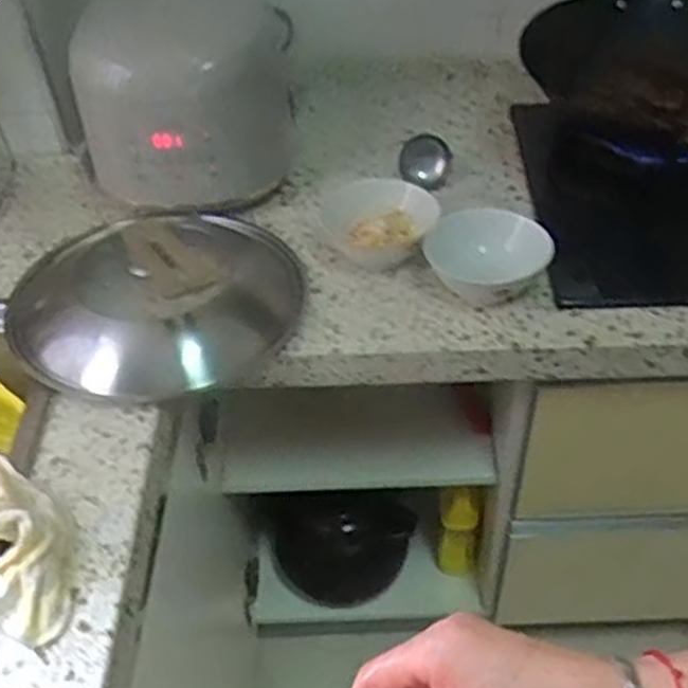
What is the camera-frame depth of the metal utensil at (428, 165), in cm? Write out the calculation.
Edge pixels: (427, 133), (427, 190)
True size across the view ≈ 7.4 cm
Apparent size = 190 - 133 = 57 px
Focal length ≈ 800 px
Distance from the camera = focal length · true size / apparent size = 800 · 7.4 / 57 = 103.9 cm
